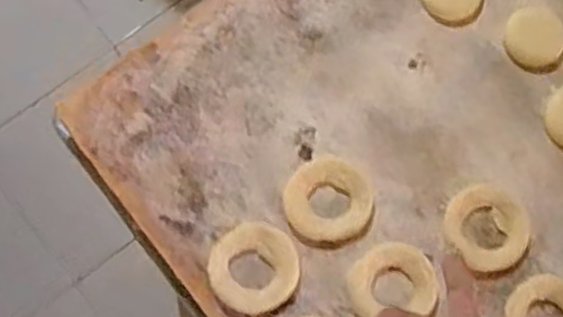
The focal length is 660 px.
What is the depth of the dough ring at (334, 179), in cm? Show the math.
Edges: (281, 200), (374, 200)
Actual size ≈ 7.4 cm
Size in the image = 374 - 281 = 93 px
Depth = focal length · actual size / size in the image = 660 · 7.4 / 93 = 52.5 cm
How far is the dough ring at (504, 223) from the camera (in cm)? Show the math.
Edges: (486, 184), (486, 276)
Actual size ≈ 7.2 cm
Size in the image = 276 - 184 = 92 px
Depth = focal length · actual size / size in the image = 660 · 7.2 / 92 = 51.7 cm
